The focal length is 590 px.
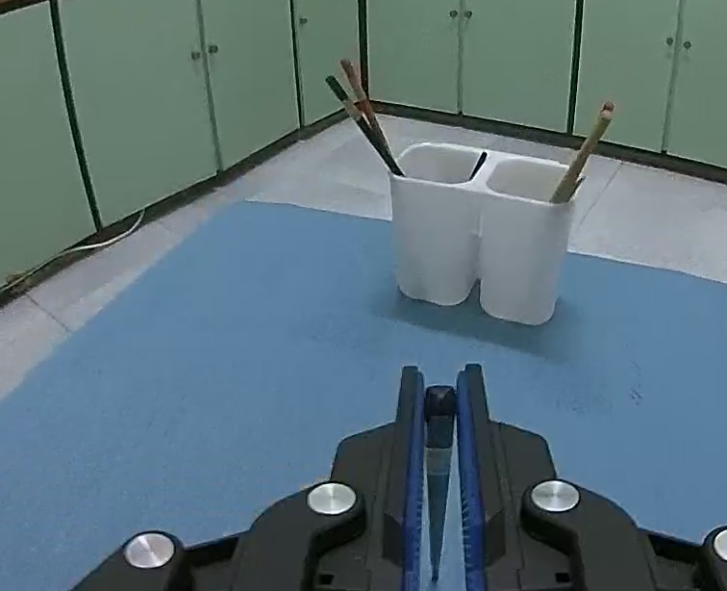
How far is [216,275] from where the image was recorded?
587 mm

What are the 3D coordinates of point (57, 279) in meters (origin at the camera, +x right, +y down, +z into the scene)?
(-0.891, -0.024, 1.549)

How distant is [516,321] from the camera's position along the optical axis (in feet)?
1.624

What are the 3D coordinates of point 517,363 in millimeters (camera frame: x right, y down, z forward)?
(121, 55, 456)

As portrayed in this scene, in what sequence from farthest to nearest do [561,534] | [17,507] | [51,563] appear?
[17,507] → [51,563] → [561,534]

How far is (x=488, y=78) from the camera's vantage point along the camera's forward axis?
215.8cm

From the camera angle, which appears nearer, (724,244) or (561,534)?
(561,534)

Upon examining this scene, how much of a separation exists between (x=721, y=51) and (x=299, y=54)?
5.040ft

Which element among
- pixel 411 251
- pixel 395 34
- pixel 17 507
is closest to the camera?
pixel 17 507

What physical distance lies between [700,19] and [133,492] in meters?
2.015

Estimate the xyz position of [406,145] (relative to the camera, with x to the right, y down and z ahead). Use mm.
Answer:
(159, -569, 2202)

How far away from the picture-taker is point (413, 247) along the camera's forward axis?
0.496m

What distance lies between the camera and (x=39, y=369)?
0.479m

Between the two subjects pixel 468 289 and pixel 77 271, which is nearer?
pixel 468 289

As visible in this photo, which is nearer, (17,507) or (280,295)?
(17,507)

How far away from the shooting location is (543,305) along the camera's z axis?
1.577ft

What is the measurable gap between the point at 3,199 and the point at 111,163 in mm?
364

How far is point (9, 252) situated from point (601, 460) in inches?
61.48

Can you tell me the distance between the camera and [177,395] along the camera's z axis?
1.474 ft

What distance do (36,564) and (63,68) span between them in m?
1.437

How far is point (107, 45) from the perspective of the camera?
1.447m

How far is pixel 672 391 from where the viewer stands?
0.409 meters

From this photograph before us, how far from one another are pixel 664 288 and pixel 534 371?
0.183 meters
